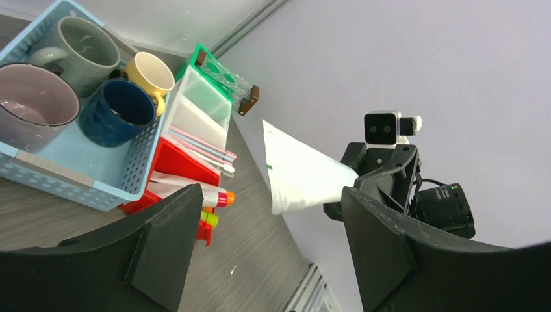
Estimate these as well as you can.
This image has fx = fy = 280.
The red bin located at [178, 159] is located 15.7 in from the end effector's fingertips.
